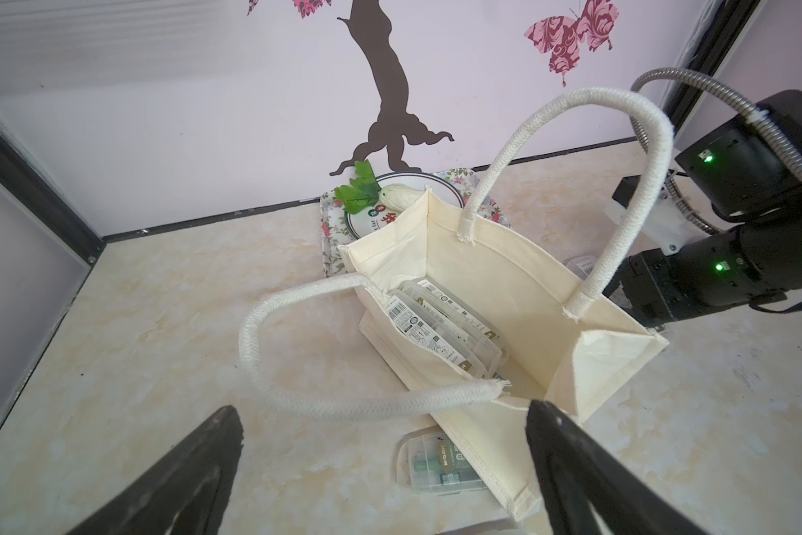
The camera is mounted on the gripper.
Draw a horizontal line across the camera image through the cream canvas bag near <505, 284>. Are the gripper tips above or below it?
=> below
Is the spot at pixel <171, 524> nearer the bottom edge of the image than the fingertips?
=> yes
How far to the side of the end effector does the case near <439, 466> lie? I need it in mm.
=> right by 55 mm
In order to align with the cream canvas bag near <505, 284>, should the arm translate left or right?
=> right
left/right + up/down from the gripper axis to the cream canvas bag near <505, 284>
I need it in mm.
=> right by 127 mm, down by 75 mm
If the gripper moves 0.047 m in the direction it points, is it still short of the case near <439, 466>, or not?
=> yes
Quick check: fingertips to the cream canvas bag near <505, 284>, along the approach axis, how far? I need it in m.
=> about 0.198 m
